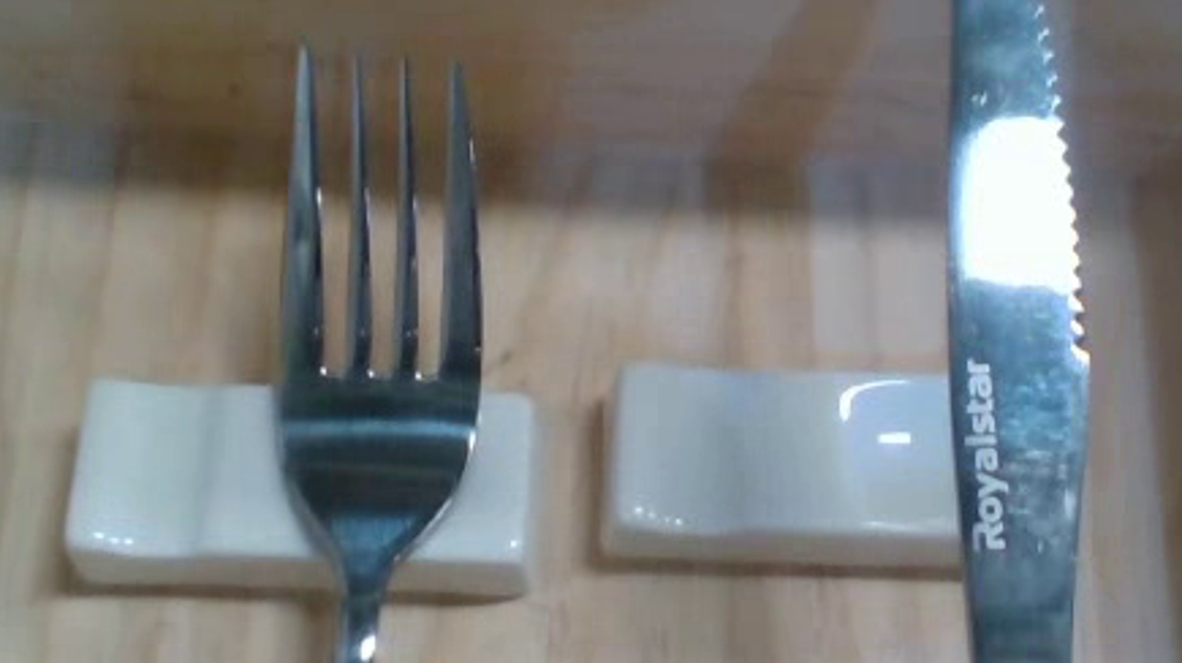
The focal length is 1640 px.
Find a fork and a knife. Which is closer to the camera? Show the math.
Fork: at (376, 444), depth ≈ 26.8 cm
Knife: at (1014, 316), depth ≈ 18.3 cm
Comparison: 18.3 < 26.8
Closer to the camera: knife
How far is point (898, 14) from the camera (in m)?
0.279
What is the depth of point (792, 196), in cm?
31.8
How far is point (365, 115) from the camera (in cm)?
29.6
